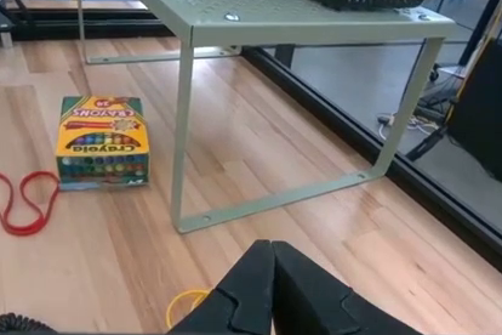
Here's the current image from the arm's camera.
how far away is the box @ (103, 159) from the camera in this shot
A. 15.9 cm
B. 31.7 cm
B.
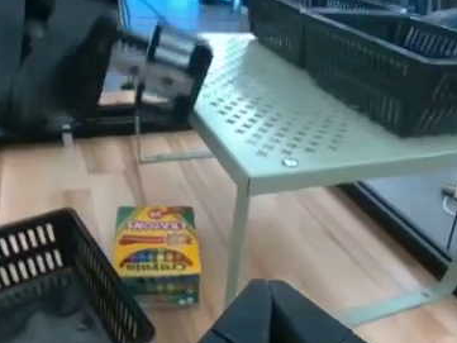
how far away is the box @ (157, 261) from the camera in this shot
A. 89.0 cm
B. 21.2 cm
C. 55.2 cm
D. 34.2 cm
D.
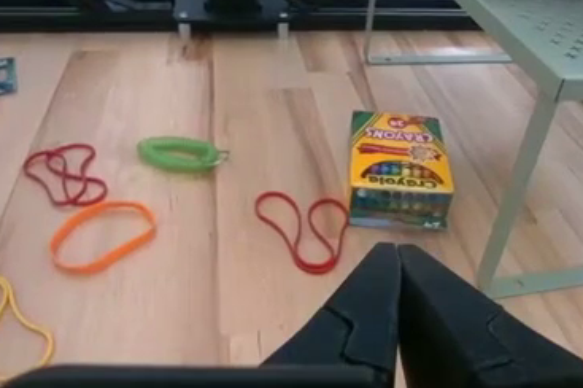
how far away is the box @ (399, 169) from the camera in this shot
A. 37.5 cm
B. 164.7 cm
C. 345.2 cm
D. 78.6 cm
A.
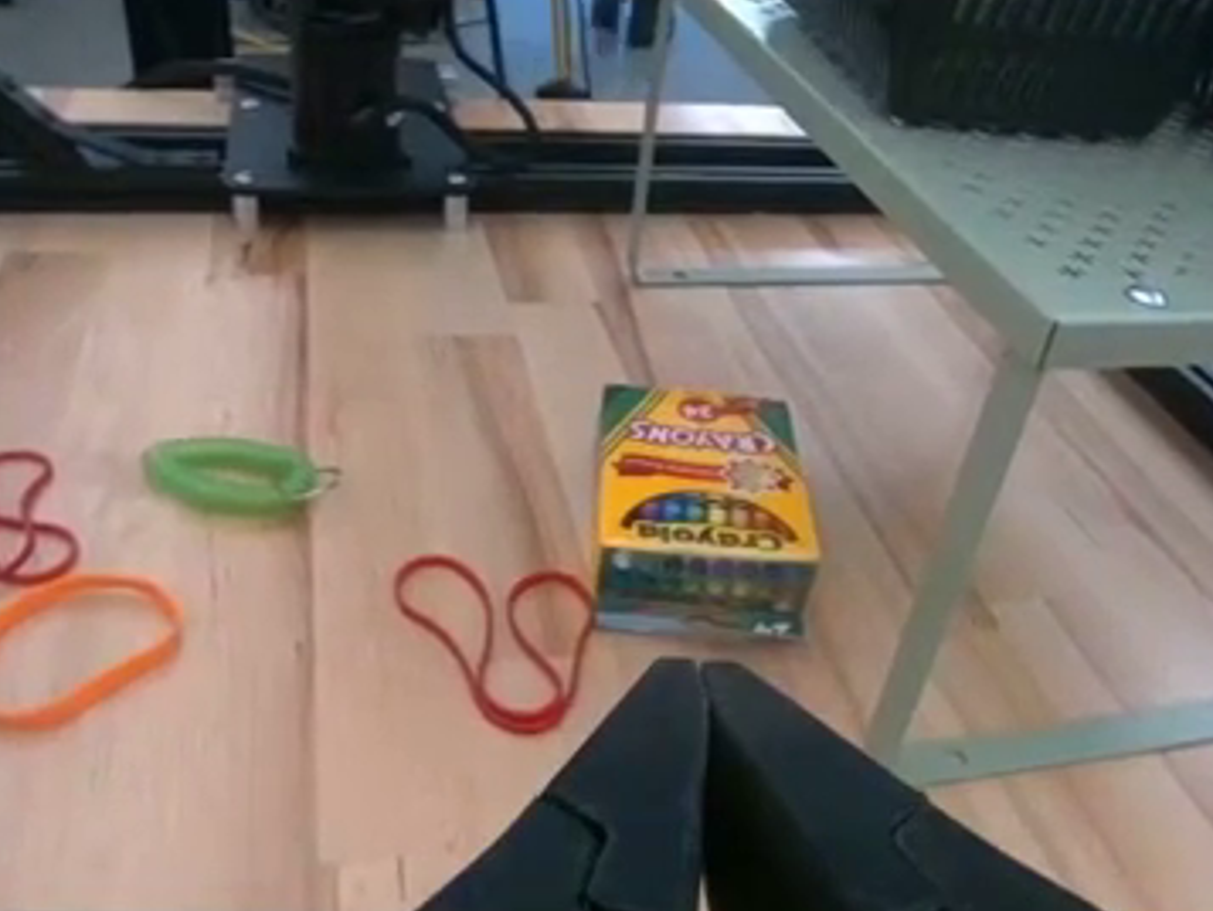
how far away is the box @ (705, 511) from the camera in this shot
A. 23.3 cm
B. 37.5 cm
B.
